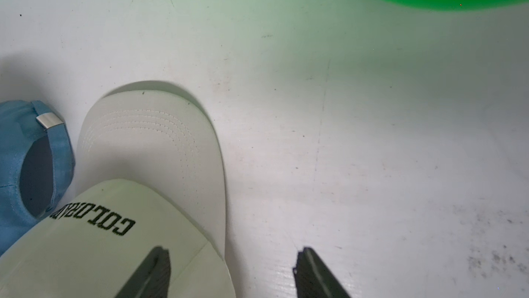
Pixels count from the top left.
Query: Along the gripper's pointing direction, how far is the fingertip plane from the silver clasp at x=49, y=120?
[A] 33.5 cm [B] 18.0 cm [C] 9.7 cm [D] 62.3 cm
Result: B
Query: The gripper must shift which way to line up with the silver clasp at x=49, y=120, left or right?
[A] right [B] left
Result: B
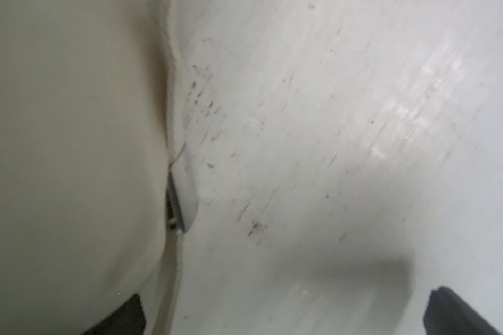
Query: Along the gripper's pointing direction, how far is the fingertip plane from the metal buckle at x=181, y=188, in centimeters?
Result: 1.8 cm
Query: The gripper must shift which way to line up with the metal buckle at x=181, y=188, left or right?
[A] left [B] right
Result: A
